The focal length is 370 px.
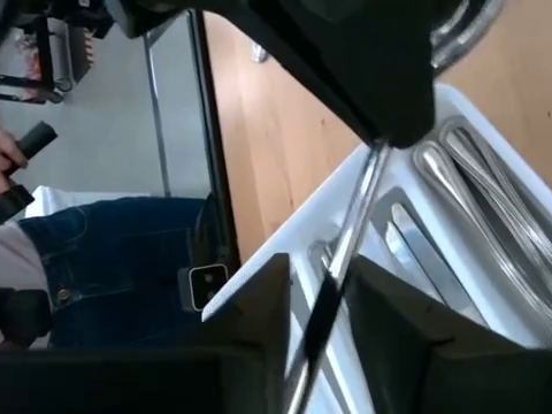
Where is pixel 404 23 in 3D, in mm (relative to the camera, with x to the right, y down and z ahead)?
(27, -39, 78)

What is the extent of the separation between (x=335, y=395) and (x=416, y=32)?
0.300m

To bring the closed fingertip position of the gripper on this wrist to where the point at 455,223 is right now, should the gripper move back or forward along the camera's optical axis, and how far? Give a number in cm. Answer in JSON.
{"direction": "forward", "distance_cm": 10.7}

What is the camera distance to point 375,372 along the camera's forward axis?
8.4 cm

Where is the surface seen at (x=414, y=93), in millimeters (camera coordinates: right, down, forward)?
(32, -26, 85)

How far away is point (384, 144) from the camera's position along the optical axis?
0.298 ft

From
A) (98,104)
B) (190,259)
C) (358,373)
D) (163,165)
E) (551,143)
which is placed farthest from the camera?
(98,104)

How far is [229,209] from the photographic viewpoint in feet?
1.348

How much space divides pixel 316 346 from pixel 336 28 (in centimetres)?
7.2

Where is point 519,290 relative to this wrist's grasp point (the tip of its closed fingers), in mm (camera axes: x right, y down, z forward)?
(117, 26, 87)

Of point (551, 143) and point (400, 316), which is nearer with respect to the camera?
point (400, 316)

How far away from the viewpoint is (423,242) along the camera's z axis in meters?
0.242

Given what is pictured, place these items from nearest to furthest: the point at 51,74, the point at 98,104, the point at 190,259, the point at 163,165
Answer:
the point at 190,259 < the point at 163,165 < the point at 98,104 < the point at 51,74

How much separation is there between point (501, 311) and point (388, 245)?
8.6 cm

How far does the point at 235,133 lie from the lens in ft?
1.304

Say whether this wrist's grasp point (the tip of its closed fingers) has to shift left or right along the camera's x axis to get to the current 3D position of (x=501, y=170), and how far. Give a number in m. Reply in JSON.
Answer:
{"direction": "right", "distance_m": 0.108}

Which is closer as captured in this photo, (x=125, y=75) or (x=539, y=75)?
(x=539, y=75)

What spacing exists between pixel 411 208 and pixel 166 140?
230.9 cm

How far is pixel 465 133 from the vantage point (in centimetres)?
20.8

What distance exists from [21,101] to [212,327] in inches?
198.37

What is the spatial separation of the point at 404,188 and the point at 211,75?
0.916ft

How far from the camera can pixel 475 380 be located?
0.047m

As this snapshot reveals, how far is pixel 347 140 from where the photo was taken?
0.953ft

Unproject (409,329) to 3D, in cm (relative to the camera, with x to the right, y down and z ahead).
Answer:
(2.4, 2.2, 6.5)

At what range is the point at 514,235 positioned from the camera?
0.196 metres

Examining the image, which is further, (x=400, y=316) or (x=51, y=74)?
(x=51, y=74)

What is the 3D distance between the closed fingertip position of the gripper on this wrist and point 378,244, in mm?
168
